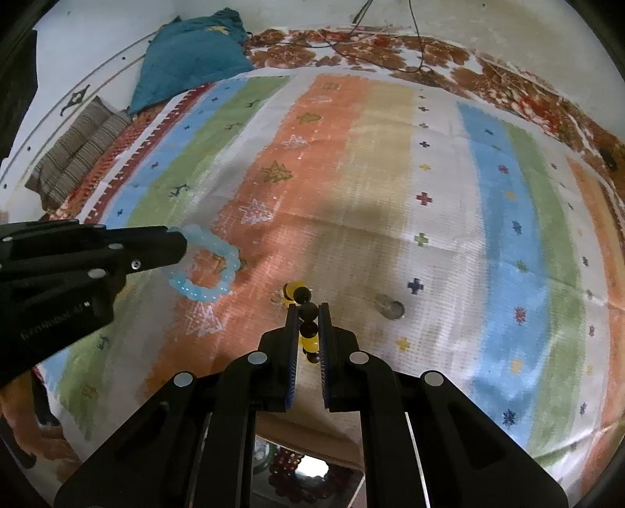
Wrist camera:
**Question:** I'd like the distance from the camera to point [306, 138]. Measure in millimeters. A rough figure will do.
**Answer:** Roughly 332 mm.

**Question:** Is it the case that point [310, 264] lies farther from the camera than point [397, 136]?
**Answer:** No

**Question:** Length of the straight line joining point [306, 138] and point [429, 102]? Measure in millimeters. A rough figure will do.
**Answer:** It comes to 279 mm.

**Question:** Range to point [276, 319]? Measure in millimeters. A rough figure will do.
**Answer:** 218 mm from the camera.

